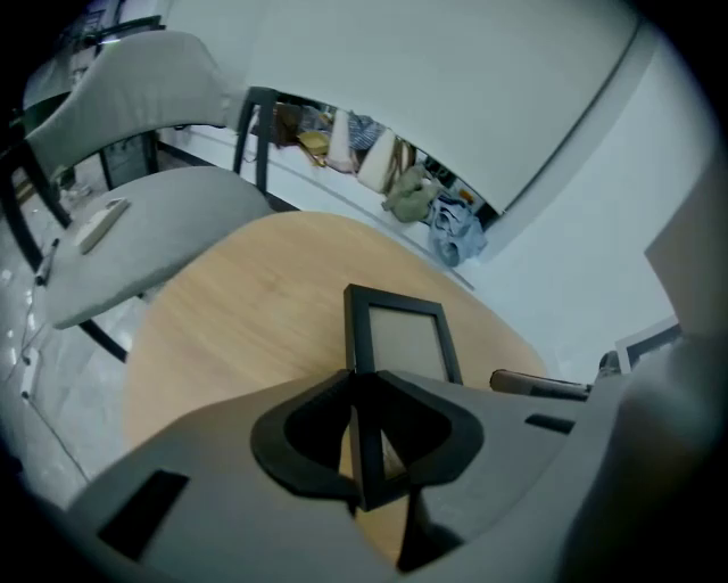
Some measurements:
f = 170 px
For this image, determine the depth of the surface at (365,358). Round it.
Around 11cm.

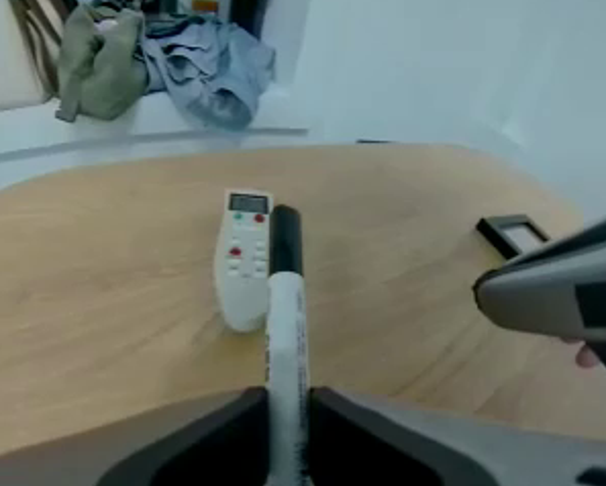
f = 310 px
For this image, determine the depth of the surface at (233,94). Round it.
Around 64cm.

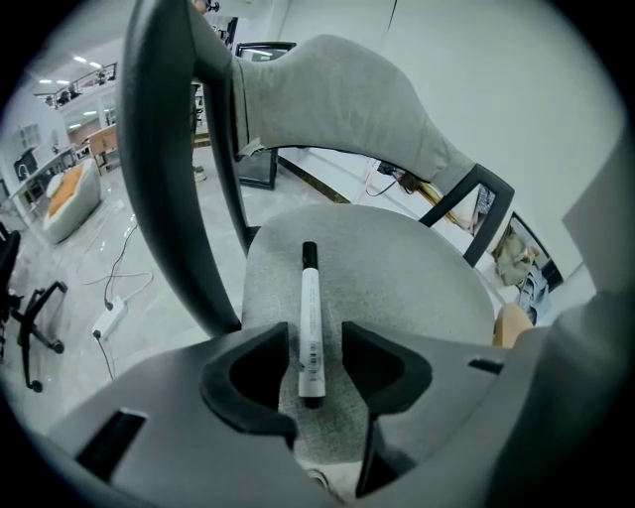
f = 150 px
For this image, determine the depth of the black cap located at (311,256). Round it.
Around 15cm.

